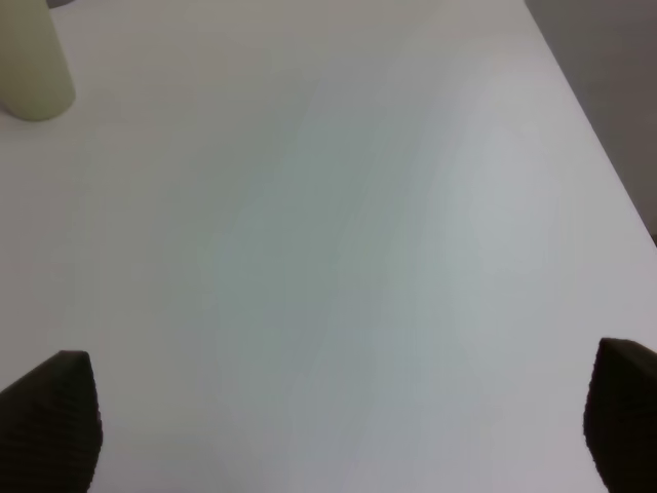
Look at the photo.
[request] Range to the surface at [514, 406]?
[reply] 37.5 centimeters
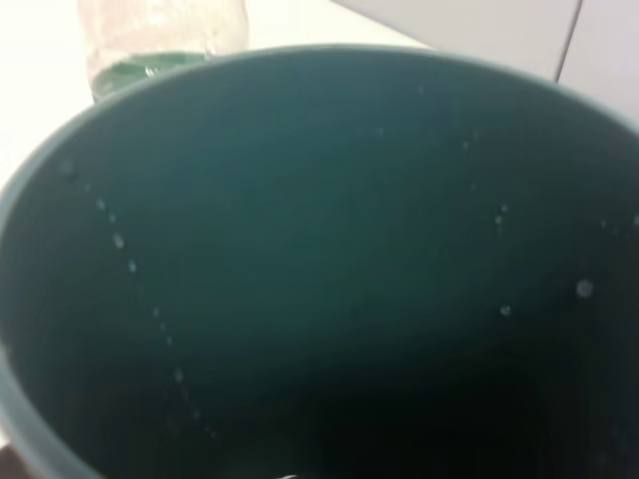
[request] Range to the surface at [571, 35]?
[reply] 40.9 centimeters
